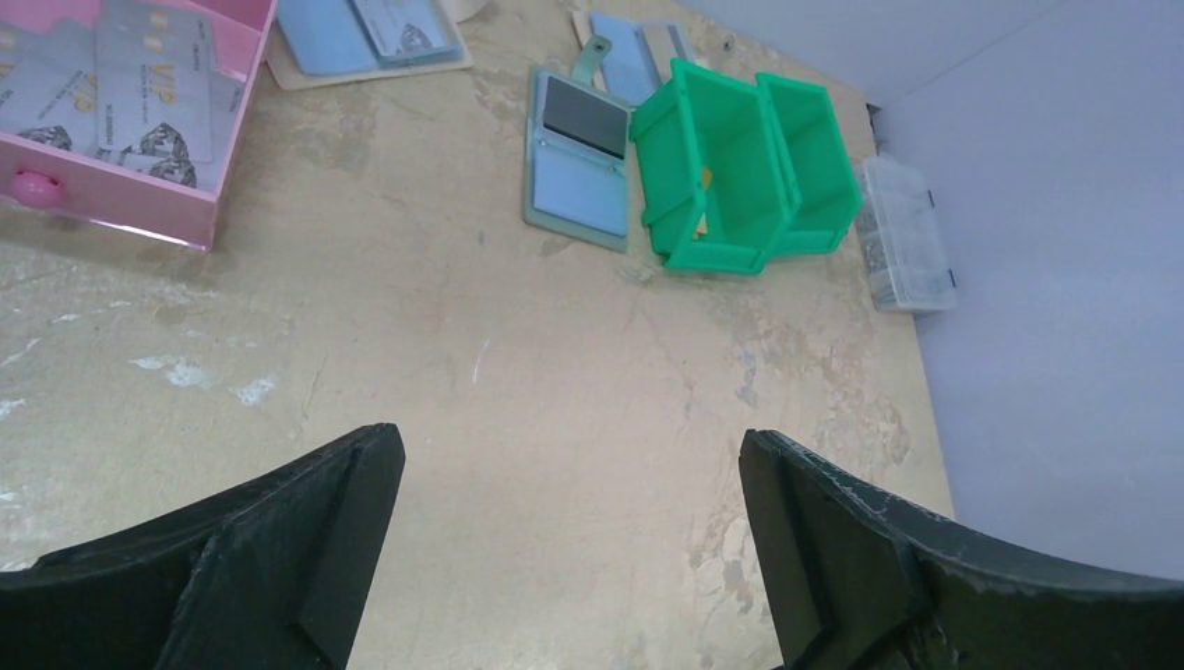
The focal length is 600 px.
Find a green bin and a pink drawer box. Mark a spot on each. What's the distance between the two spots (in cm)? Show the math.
Green bin: pixel (721, 124), depth: about 62.8 cm
Pink drawer box: pixel (59, 182), depth: about 29.6 cm
Offset in the image plane: about 42.1 cm
Depth offset = 62.8 - 29.6 = 33.2 cm
Distance = sqrt(offset in the image plane^2 + depth offset^2) = sqrt(42.1^2 + 33.2^2) = 53.6 cm
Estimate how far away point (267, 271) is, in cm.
38.0
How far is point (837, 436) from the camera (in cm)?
66.5
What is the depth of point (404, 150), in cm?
45.3
